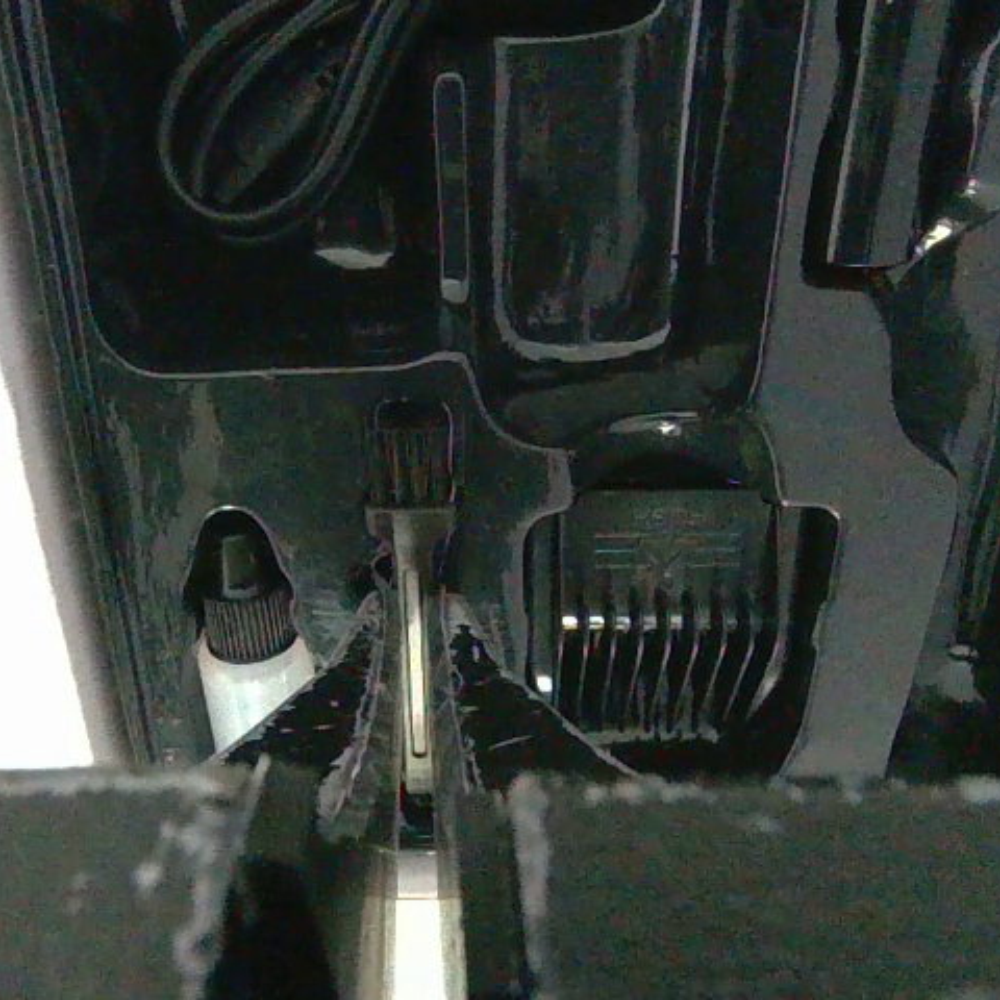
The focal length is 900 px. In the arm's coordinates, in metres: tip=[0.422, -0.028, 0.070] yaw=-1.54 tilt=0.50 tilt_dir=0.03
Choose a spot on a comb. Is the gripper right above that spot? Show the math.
Comb: at (671, 594)
Spot straight below the gripper: (416, 595)
Error right in the picture ~ 0.045 m
Error up in the picture ~ -0.002 m
Picture right, in the arm's axes = (cos(yaw), sin(yaw)) = (cos(-1.54), sin(-1.54)) = (0.031, -1.000)
Picture up, in the arm's axes = (-sin(yaw), cos(yaw)) = (1.000, 0.031)
Move = error right * picture right + error up * picture up = 0.045 * (0.031, -1.000) + (-0.002) * (1.000, 0.031) = (-0.001, -0.045) m
Target = tip + move = (0.422, -0.028) + (-0.001, -0.045) = (0.421, -0.073) m
Distance to move = sqrt((-0.001)**2 + (-0.045)**2) = 0.045 m
Lined up (within 0.02 m)? 0.045 >= 0.02, so no
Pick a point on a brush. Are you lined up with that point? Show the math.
Brush: at (409, 469)
Spot straight below the gripper: (416, 595)
Error right in the picture ~ -0.001 m
Error up in the picture ~ 0.024 m
Picture right, in the arm's axes = (cos(yaw), sin(yaw)) = (cos(-1.54), sin(-1.54)) = (0.031, -1.000)
Picture up, in the arm's axes = (-sin(yaw), cos(yaw)) = (1.000, 0.031)
Move = error right * picture right + error up * picture up = -0.001 * (0.031, -1.000) + 0.024 * (1.000, 0.031) = (0.024, 0.002) m
Target = tip + move = (0.422, -0.028) + (0.024, 0.002) = (0.446, -0.026) m
Distance to move = sqrt(0.024**2 + 0.002**2) = 0.024 m
Lined up (within 0.02 m)? 0.024 >= 0.02, so no
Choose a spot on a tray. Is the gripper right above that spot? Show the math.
Tray: at (863, 480)
Spot straight below the gripper: (416, 595)
Error right in the picture ~ 0.073 m
Error up in the picture ~ 0.021 m
Picture right, in the arm's axes = (cos(yaw), sin(yaw)) = (cos(-1.54), sin(-1.54)) = (0.031, -1.000)
Picture up, in the arm's axes = (-sin(yaw), cos(yaw)) = (1.000, 0.031)
Move = error right * picture right + error up * picture up = 0.073 * (0.031, -1.000) + 0.021 * (1.000, 0.031) = (0.023, -0.072) m
Target = tip + move = (0.422, -0.028) + (0.023, -0.072) = (0.445, -0.100) m
Distance to move = sqrt(0.023**2 + (-0.072)**2) = 0.076 m
Lined up (within 0.02 m)? 0.076 >= 0.02, so no
